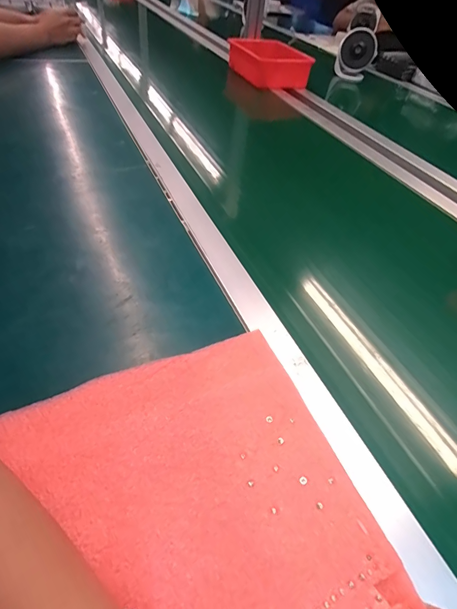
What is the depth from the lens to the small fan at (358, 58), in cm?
120.7
